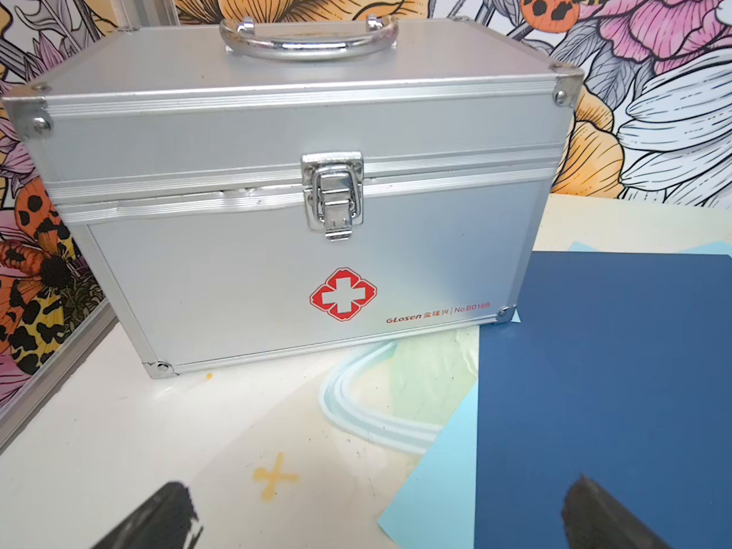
From where the picture was taken, the point at (x=505, y=500) is about 19.1 cm away.
The distance between the lens and the point at (x=705, y=297) is 29.9 cm.
The point at (x=87, y=103) appears at a camera distance of 16.1 cm.
Of the point at (x=678, y=487) and the point at (x=571, y=157), nearest the camera position is the point at (x=678, y=487).
The range from the camera to the point at (x=662, y=143) is 37.7 cm.
